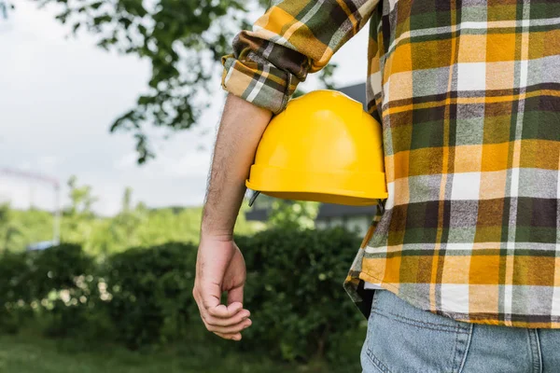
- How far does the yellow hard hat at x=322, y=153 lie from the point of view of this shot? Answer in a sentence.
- Measured from the camera, the yellow hard hat at x=322, y=153 is 5.0 feet away.
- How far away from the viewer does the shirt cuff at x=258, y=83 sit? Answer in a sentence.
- From the viewpoint of this photo, the shirt cuff at x=258, y=83 is 5.0 feet away.
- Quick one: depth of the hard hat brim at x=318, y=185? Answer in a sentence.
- The image puts the hard hat brim at x=318, y=185 at a depth of 5.0 feet.
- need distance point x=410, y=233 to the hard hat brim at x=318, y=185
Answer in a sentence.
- The estimated distance from the hard hat brim at x=318, y=185 to point x=410, y=233 is 0.5 feet.
